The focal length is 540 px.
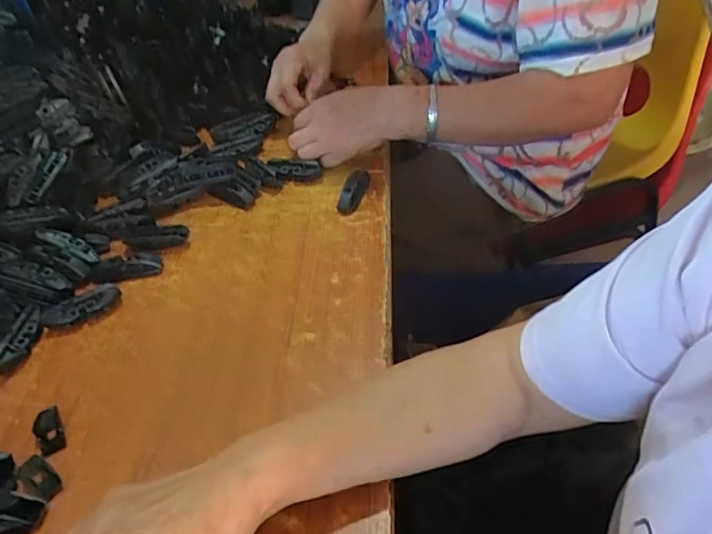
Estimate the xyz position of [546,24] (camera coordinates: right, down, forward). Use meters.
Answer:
(0.227, -0.289, 0.648)

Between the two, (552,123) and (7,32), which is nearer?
(552,123)

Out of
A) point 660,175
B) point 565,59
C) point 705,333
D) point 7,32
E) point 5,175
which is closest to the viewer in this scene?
point 705,333

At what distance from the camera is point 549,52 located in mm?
662

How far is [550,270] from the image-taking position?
0.990m

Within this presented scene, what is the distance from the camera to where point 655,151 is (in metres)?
0.983

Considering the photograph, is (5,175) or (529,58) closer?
(5,175)

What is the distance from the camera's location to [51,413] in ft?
1.411

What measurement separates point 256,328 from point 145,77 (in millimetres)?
455

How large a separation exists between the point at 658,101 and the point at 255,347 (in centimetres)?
82.8

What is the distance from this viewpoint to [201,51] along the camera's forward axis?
0.760 metres

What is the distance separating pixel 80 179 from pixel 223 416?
1.325ft

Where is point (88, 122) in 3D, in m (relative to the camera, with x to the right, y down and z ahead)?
(-0.334, -0.181, 0.667)

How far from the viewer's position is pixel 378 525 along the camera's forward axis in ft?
1.145

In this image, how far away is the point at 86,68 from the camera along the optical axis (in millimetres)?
712

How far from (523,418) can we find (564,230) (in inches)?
27.76

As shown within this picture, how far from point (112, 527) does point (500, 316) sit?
84.6cm

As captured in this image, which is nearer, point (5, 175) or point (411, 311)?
point (5, 175)

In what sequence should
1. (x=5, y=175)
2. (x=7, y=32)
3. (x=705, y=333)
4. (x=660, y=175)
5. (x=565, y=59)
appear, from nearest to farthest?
1. (x=705, y=333)
2. (x=5, y=175)
3. (x=565, y=59)
4. (x=7, y=32)
5. (x=660, y=175)

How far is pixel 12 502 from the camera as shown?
1.213ft

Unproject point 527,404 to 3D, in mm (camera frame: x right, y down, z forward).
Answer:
(123, 99, 389)

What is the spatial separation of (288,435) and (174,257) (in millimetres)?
290

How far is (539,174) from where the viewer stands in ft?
2.631
